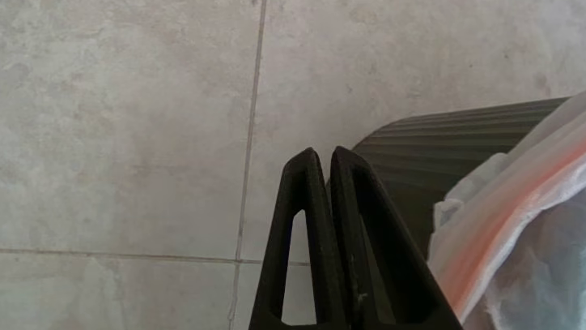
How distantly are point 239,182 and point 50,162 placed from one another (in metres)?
0.135

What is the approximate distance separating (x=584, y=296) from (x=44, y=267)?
0.344 m

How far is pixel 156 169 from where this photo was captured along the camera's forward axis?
15.11 inches

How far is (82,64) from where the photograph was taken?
0.365m

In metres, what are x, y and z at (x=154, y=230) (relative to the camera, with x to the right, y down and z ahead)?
(-0.103, 0.049, 0.386)

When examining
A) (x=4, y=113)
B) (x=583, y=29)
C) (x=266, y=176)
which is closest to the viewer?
(x=4, y=113)

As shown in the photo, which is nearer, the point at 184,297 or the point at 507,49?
the point at 184,297

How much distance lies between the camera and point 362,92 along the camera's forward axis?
42.2 cm

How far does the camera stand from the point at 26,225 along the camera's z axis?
1.188ft

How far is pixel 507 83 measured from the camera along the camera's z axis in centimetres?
45.6

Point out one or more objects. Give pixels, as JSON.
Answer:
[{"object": "bin", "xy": [449, 142]}]

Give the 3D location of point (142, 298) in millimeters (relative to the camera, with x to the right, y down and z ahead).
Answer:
(-114, 100, 387)

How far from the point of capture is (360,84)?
1.382ft

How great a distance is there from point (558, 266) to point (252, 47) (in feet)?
0.962

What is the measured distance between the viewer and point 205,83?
389 millimetres

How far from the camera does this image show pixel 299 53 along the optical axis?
0.406 m

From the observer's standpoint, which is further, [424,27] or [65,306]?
[424,27]

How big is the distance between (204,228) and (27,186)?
5.02 inches
